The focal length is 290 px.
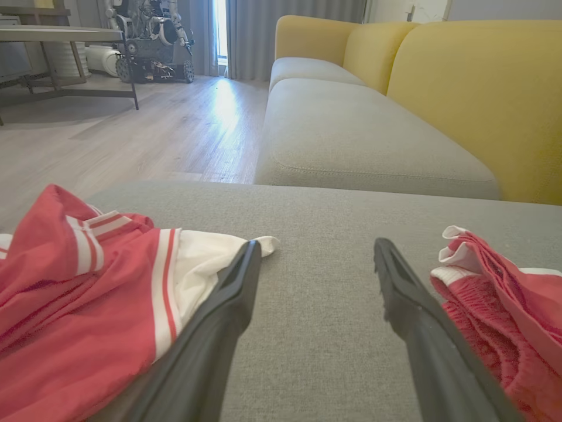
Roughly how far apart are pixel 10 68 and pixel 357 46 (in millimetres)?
2356

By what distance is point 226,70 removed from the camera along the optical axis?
3496mm

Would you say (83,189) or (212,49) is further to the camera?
(212,49)

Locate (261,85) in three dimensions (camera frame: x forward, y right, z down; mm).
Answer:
(3267, -208, -1386)

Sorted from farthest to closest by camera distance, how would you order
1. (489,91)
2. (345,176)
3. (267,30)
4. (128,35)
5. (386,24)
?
(267,30) > (128,35) > (386,24) > (489,91) > (345,176)

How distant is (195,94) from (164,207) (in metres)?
2.541

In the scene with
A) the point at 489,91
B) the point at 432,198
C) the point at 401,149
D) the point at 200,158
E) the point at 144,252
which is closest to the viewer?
the point at 144,252

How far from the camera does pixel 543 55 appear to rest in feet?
1.844

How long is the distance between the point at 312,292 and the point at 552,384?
163mm

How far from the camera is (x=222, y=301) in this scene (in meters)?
0.078

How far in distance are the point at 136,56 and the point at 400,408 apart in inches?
134.45

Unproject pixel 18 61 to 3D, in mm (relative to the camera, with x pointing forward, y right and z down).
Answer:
(2070, -1765, -1004)

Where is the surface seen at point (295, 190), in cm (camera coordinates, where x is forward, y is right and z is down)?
(42.6, 2.2, -3.1)

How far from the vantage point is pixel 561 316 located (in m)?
0.173

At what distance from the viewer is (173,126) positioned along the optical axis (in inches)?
72.12

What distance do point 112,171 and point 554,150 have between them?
4.809 feet

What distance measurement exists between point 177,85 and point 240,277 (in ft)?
10.478

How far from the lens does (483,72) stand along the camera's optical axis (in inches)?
29.24

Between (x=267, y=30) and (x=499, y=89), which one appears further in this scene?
(x=267, y=30)

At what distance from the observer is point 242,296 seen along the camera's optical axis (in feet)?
0.267

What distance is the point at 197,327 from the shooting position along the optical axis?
0.234ft

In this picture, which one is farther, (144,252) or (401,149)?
(401,149)

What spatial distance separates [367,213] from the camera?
0.356 metres
